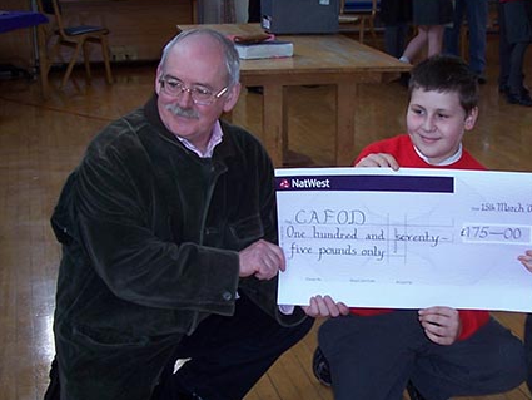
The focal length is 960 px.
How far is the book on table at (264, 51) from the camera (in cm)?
454.7
